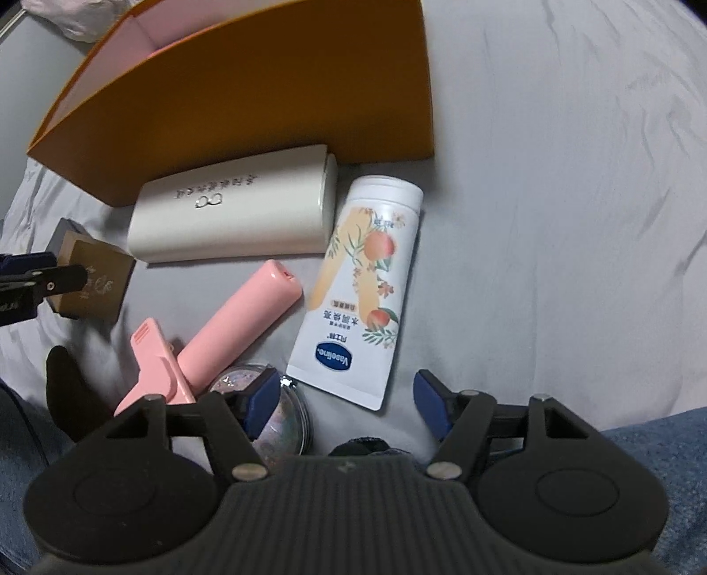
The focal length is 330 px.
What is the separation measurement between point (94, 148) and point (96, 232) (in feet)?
0.379

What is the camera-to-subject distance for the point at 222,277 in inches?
7.66

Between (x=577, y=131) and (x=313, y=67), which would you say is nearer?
(x=313, y=67)

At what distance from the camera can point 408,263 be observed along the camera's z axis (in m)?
0.156

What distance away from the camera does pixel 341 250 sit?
16.1cm

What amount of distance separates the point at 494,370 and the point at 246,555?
0.139 meters

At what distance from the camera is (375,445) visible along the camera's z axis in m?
0.150

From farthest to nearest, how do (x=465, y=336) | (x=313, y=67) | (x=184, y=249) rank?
(x=184, y=249)
(x=465, y=336)
(x=313, y=67)

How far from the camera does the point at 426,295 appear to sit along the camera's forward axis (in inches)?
6.36

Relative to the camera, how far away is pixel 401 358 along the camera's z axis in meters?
0.158

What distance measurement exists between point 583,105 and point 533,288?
157 millimetres

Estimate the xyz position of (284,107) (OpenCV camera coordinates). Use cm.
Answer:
(-3.3, -9.6, 14.2)

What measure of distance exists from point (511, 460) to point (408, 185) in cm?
13.4

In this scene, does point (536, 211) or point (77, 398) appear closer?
point (536, 211)

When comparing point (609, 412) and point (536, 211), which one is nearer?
point (609, 412)

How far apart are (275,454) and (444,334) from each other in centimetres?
10.7

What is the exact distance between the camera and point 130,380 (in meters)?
0.195

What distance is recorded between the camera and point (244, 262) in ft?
0.633

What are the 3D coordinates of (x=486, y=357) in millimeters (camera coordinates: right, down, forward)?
(66, 27, 148)

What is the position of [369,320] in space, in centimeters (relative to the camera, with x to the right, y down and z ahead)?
(0.9, 0.9, 15.2)

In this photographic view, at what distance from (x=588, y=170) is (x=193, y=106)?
9.10 inches

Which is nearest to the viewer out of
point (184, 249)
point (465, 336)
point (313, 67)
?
point (313, 67)

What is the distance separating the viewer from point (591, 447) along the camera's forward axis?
5.4cm
